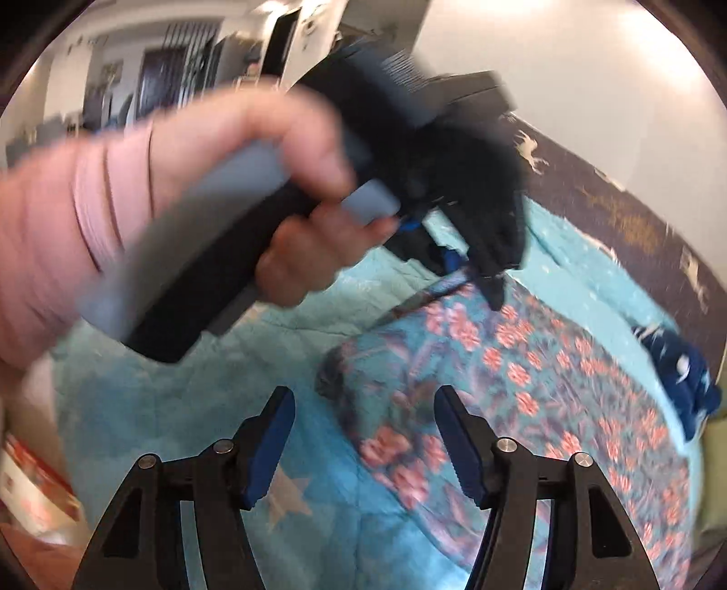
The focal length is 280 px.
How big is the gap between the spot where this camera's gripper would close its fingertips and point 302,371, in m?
0.038

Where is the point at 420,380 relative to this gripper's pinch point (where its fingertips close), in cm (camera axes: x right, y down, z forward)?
(2.6, -0.6, 0.7)

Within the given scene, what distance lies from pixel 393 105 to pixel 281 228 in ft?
0.162

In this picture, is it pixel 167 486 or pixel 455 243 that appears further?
pixel 455 243

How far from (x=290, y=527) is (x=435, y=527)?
56 mm

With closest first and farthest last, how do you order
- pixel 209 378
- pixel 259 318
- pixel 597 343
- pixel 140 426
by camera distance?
pixel 140 426 → pixel 209 378 → pixel 259 318 → pixel 597 343

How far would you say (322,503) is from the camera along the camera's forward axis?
9.4 centimetres

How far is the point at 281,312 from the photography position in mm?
177

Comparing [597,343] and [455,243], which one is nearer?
[597,343]

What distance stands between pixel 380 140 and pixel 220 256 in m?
0.062

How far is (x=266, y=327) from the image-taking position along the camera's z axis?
0.536 ft

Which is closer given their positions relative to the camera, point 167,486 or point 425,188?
point 167,486

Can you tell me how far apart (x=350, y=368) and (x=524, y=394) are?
4.42 inches

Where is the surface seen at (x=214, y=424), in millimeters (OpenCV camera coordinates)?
(-69, 48, 109)

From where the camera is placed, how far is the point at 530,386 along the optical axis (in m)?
0.159

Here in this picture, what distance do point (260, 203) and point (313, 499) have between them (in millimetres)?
107

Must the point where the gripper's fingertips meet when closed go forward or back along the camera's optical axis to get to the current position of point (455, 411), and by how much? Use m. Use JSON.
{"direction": "back", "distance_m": 0.034}

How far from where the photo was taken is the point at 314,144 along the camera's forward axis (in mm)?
64

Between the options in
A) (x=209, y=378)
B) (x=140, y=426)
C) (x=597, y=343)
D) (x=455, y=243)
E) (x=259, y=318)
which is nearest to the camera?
(x=140, y=426)

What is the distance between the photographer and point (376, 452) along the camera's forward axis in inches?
4.07

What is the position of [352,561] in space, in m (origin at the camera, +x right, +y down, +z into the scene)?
(-0.005, 0.093, 0.078)

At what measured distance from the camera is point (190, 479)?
0.060 metres

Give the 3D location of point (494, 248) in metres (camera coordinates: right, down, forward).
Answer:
(0.059, -0.032, 0.116)

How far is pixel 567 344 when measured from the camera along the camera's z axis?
0.217 m

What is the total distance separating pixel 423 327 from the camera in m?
0.157

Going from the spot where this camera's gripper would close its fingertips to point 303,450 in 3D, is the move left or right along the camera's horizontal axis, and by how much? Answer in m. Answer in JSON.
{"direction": "left", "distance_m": 0.028}

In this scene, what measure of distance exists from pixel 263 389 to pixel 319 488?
2.21 inches
